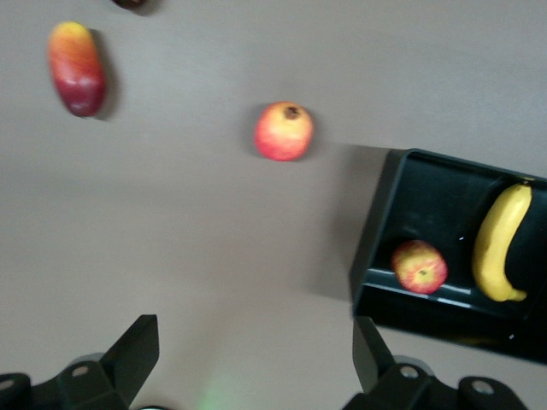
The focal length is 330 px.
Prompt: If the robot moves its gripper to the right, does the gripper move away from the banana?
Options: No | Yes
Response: No

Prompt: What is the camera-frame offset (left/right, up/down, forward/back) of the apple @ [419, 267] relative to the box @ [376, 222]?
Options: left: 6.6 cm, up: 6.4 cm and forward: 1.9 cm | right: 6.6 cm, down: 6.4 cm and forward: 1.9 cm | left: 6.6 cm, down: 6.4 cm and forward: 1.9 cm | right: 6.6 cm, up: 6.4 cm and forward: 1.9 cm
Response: right: 6.6 cm, down: 6.4 cm and forward: 1.9 cm

